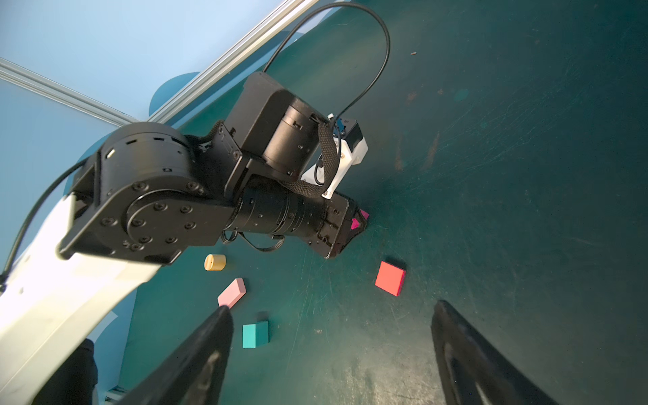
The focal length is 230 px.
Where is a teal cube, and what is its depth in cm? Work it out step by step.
Position in the image: (257, 331)
Edge pixels: (243, 334), (268, 334)
Apparent span = 268 - 243 = 25 px
Physical span ≈ 4.0 cm
Distance from the camera = focal length × physical span / apparent span = 230 × 4.0 / 25 = 36.8 cm
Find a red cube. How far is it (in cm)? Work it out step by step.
Position in the image: (390, 277)
Edge pixels: (377, 275), (402, 282)
Apparent span = √((402 - 377)² + (282 - 275)²) = 26 px
Physical span ≈ 3.1 cm
Distance from the camera = focal length × physical span / apparent span = 230 × 3.1 / 26 = 27.4 cm
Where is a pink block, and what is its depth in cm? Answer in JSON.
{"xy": [230, 296], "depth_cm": 43.0}
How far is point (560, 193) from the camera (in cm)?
23.6
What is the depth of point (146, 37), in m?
0.55
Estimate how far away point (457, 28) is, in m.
0.35
